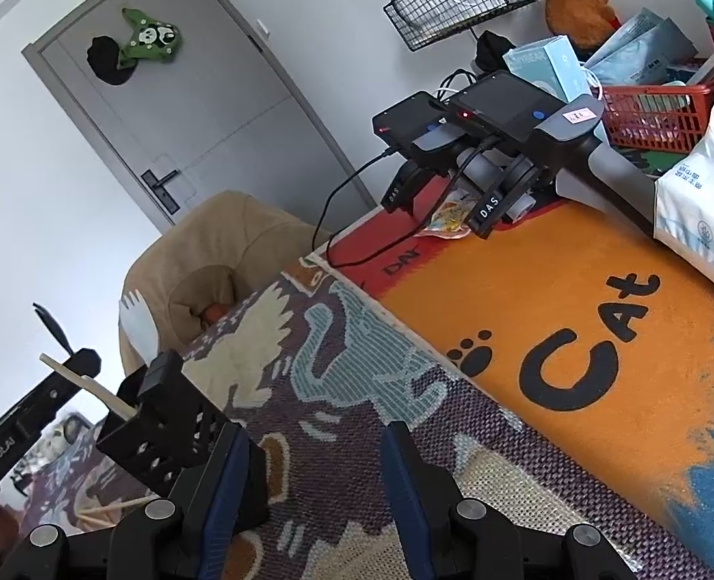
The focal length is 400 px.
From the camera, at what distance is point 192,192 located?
5.359 feet

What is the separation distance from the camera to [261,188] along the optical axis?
1.747 meters

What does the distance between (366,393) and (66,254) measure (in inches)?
70.43

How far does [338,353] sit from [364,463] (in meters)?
0.130

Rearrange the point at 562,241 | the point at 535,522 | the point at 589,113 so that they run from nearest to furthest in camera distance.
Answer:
1. the point at 535,522
2. the point at 589,113
3. the point at 562,241

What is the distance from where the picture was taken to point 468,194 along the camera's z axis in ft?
1.578

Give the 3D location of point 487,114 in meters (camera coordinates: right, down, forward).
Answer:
(0.110, -0.146, 0.297)

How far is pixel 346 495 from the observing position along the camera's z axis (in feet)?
0.740

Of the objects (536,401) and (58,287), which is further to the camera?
(58,287)

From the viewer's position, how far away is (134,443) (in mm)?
194

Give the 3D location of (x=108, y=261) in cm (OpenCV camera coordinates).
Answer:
(-111.2, -15.4, 156.6)

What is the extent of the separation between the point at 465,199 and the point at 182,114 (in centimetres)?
151.7

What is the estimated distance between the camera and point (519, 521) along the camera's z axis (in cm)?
15.4

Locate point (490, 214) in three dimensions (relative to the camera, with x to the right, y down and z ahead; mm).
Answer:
(111, -64, 317)

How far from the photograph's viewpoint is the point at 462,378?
24.7 cm

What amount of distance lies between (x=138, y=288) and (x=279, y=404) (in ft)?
2.036

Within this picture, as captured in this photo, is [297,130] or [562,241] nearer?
[562,241]

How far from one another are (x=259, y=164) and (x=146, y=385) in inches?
65.14

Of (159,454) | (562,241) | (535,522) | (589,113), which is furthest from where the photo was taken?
(562,241)

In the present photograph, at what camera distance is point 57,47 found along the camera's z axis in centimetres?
117.8

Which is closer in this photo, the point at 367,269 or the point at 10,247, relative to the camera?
the point at 367,269

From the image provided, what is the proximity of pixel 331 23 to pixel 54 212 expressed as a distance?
1404 millimetres

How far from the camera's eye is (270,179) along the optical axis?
1.749 m
